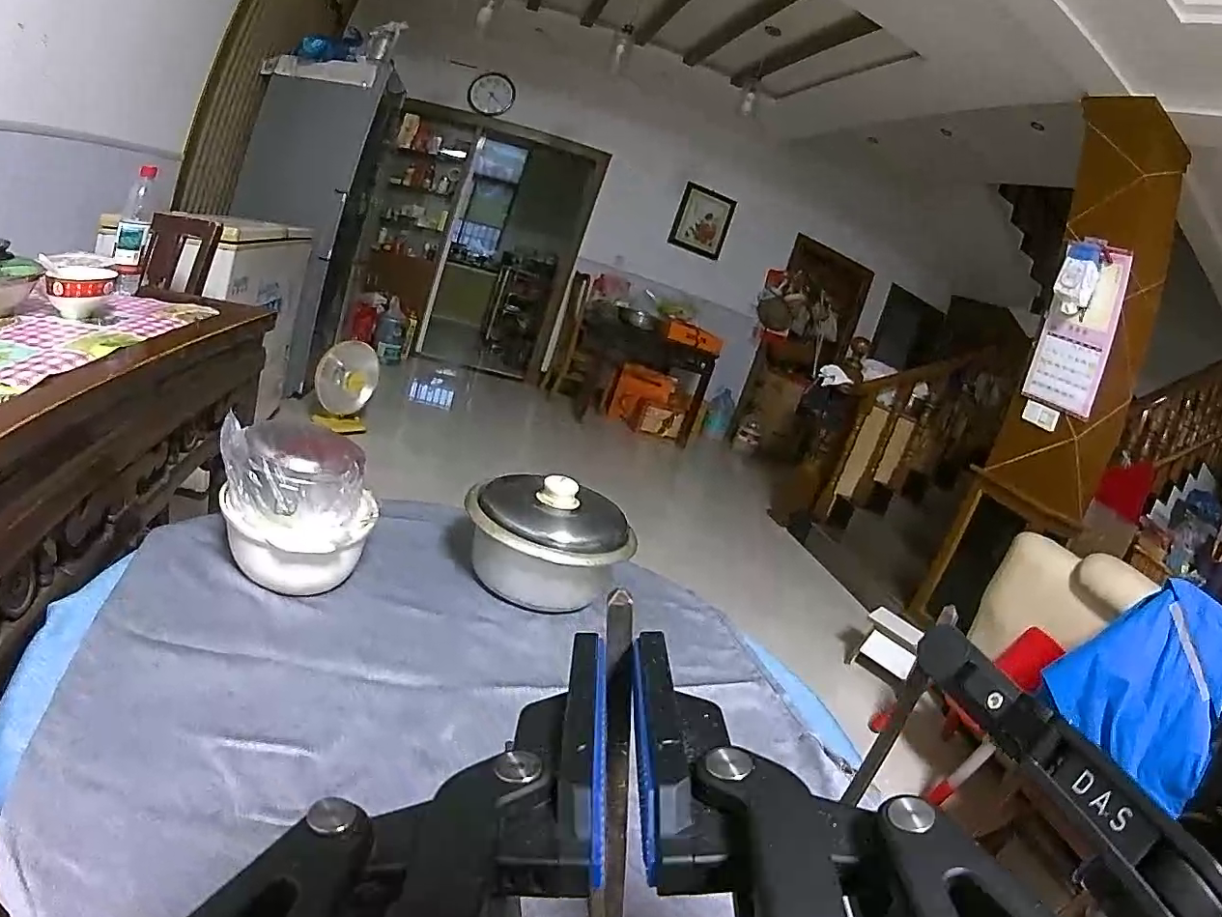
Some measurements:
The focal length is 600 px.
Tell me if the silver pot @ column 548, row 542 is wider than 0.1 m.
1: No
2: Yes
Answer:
2: Yes
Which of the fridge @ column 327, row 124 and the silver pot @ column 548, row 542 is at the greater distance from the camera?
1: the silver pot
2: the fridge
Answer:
2: the fridge
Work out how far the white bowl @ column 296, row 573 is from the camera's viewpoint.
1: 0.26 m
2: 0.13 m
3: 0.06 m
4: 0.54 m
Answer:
4: 0.54 m
